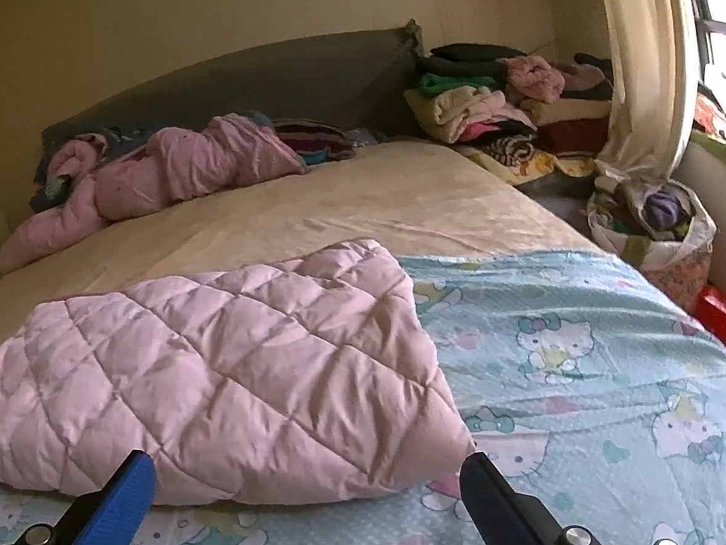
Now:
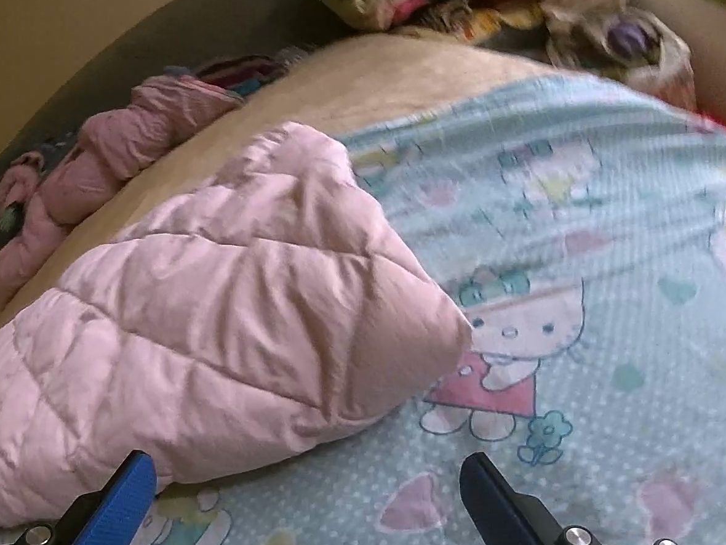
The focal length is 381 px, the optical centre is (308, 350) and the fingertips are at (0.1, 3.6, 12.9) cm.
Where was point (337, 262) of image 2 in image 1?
[404, 384]
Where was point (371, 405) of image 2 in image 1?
[401, 481]
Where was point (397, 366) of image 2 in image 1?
[425, 461]
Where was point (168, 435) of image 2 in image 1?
[256, 465]
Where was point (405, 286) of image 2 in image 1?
[444, 413]
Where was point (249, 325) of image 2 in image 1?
[337, 408]
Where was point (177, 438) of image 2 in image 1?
[262, 469]
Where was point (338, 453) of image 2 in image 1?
[360, 507]
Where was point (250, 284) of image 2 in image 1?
[343, 379]
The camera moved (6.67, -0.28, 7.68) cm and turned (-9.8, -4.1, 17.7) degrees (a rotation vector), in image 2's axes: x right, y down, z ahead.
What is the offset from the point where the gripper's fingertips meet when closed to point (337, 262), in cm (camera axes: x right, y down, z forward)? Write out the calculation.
Same point in image 1: (404, 384)
Lens distortion: small
Corrected for the turn = (404, 384) rotated by (9.8, 4.1, -17.7) degrees = (430, 284)
Parallax in x = 430 - 337 = 93 px
Pixels from centre = 430 - 308 = 122 px
Depth = (focal length * move right - pixels from centre * move ahead) / parallax = (381 * 6.67 - 122 * 7.68) / 93 = (2541.27 - 936.96) / 93 = 1604.31 / 93 = 17.3 cm
Right of the camera = (x - centre x) * depth / focal length = (337 - 308) * 17.3 / 381 = 1.3 cm
Down from the camera = (y - centre y) * depth / focal length = (262 - 350) * 17.3 / 381 = -4.0 cm
From the fingertips = (right, down, depth) - fingertips = (1.3, -4.0, 17.3) - (0.1, 3.6, 12.9) = (1.2, -7.6, 4.4) cm
Is that point where the fingertips would close? no
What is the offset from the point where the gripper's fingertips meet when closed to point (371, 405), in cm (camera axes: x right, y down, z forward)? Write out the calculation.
Same point in image 1: (401, 481)
Lens distortion: too large to triangulate
Estimated depth ≈ 15.9 cm
Right of the camera = (x - centre x) * depth / focal length = (371 - 308) * 15.9 / 381 = 2.6 cm
Down from the camera = (y - centre y) * depth / focal length = (405 - 350) * 15.9 / 381 = 2.3 cm
From the fingertips = (right, down, depth) - fingertips = (2.6, 2.3, 15.9) - (0.1, 3.6, 12.9) = (2.5, -1.3, 3.0) cm
Is that point where the fingertips would close? no
